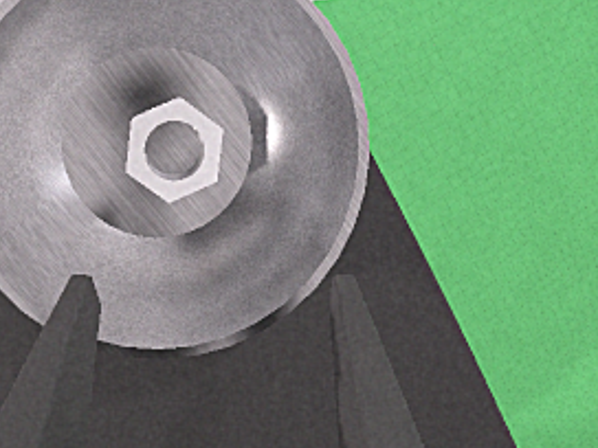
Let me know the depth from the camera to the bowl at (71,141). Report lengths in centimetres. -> 16.7 centimetres
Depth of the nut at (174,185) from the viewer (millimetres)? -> 164 millimetres
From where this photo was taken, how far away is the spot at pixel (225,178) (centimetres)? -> 18.1 centimetres
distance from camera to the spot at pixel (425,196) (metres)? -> 0.978 metres
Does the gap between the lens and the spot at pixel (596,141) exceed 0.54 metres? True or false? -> true
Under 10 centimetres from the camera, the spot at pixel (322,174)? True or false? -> false
